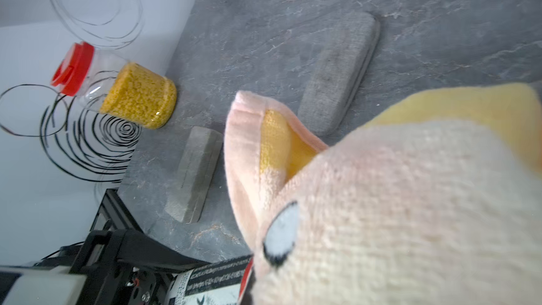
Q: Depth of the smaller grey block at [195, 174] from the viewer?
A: approximately 0.374 m
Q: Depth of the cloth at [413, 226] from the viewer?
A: approximately 0.048 m
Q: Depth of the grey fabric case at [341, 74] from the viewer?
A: approximately 0.264 m
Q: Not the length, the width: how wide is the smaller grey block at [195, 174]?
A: approximately 0.071 m
